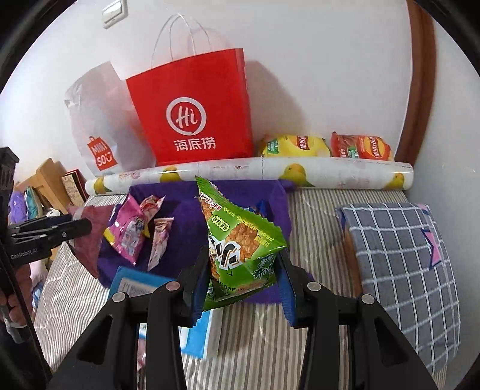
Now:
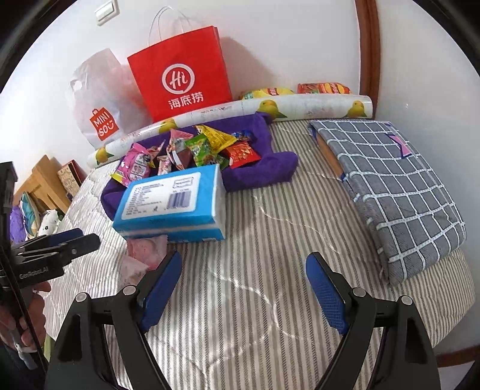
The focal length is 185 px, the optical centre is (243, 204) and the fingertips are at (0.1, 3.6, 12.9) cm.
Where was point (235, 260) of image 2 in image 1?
[224, 379]
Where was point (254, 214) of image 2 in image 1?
[251, 335]
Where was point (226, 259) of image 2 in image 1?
[215, 376]
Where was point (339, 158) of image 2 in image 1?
[364, 285]
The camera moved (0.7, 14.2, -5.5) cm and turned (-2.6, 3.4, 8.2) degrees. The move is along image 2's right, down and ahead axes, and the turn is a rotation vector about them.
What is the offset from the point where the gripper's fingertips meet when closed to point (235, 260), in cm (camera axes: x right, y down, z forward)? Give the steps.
Same point in image 1: (224, 379)
Lens distortion: too large to triangulate
Depth by eye ≈ 21.4 cm
Right of the camera ≈ -1.0 cm
Down from the camera ≈ 6.8 cm
From the fingertips = (right, down, depth) − fingertips = (-1.0, 6.8, 21.4) − (0.1, 3.6, 12.9) = (-1.1, 3.2, 8.5) cm
If I closed now, would that point be between the fingertips? no
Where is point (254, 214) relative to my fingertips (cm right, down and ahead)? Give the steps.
Same point in image 1: (251, 335)
Lens distortion: too large to triangulate
Depth by eye ≈ 25.5 cm
Right of the camera = (x − centre x) × depth ÷ focal length = (254 − 243) × 25.5 ÷ 185 = 1.5 cm
Down from the camera = (y − centre y) × depth ÷ focal length = (214 − 204) × 25.5 ÷ 185 = 1.4 cm
From the fingertips = (right, down, depth) − fingertips = (1.5, 1.4, 25.5) − (0.1, 3.6, 12.9) = (1.4, -2.2, 12.6) cm
If I closed now, would that point be between the fingertips? no
